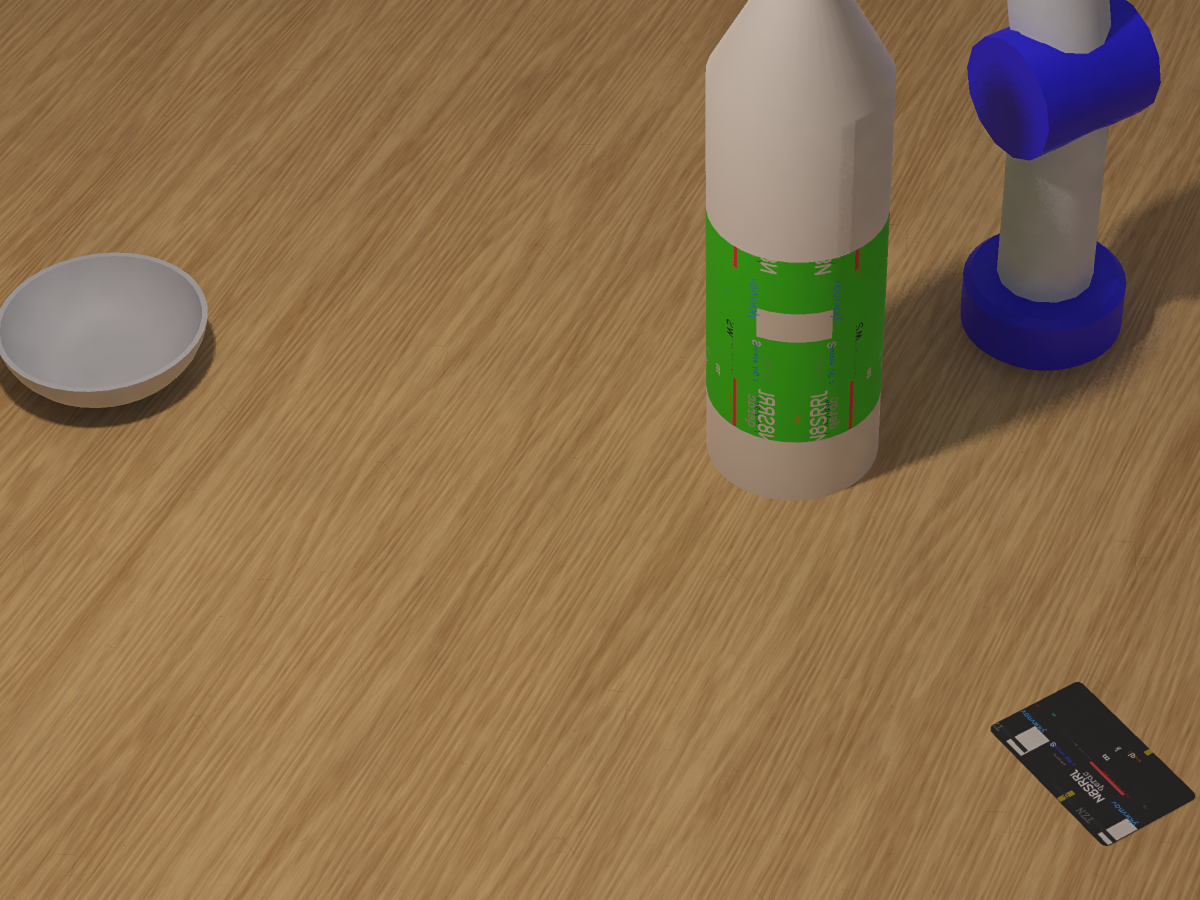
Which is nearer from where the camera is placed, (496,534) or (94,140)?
(496,534)

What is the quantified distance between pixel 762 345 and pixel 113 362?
1.204ft

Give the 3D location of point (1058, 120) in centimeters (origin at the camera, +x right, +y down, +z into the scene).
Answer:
(22.3, -16.0, 152.7)

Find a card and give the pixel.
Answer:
(1092,763)

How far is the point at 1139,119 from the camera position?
5.900 feet

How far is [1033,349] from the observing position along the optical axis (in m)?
1.629

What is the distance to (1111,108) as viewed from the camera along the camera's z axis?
1.545m

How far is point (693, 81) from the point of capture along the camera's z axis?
1835 millimetres

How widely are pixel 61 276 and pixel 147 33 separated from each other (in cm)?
26.1

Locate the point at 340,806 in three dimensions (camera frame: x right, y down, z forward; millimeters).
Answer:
(-119, 163, 1437)

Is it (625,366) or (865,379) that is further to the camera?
(625,366)

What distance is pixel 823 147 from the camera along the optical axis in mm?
1425

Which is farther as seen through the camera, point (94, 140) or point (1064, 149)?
point (94, 140)

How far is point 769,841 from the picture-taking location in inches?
55.75

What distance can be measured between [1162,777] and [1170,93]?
0.525 metres

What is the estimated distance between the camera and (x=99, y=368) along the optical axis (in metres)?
1.657

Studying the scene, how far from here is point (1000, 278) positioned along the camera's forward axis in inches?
64.69

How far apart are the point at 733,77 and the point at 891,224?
0.326 meters
